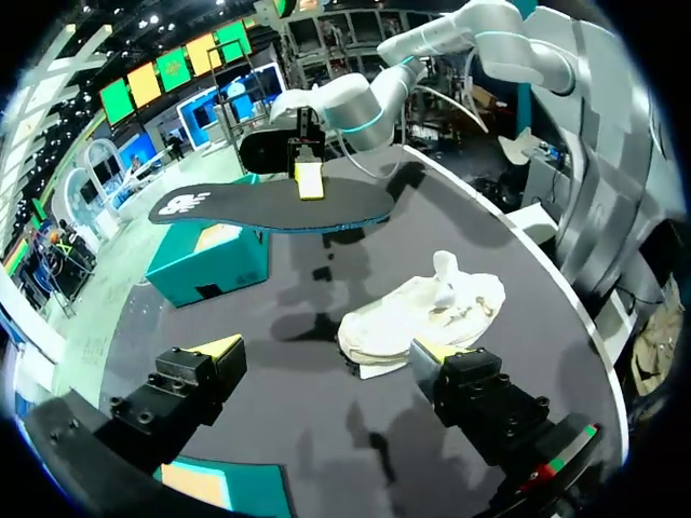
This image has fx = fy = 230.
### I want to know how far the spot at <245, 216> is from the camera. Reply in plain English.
Roughly 180 millimetres.

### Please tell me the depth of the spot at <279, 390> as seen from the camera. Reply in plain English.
About 327 millimetres from the camera.

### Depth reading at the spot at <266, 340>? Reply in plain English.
Approximately 402 millimetres.

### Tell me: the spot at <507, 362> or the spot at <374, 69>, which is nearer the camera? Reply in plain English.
The spot at <507, 362> sits closer.

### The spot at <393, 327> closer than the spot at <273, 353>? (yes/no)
yes

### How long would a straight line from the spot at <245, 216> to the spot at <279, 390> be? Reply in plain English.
It's about 296 millimetres.

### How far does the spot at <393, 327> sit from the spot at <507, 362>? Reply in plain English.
About 219 millimetres, straight-line.

